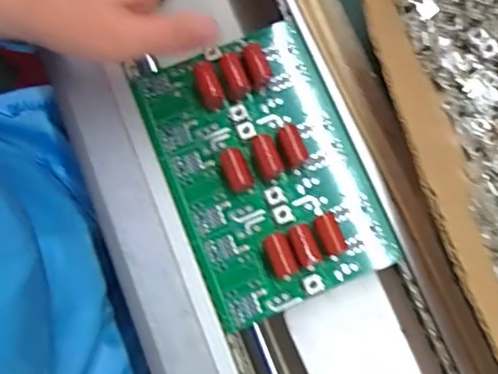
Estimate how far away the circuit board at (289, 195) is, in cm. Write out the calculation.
Opposite edges: (221, 46), (317, 294)
True size ≈ 17.4 cm
Size in pixels = √((317 − 221)² + (294 − 46)²) = 266 px
Focal length ≈ 550 px
Distance from the camera = focal length × true size / size in pixels = 550 × 17.4 / 266 = 36.0 cm
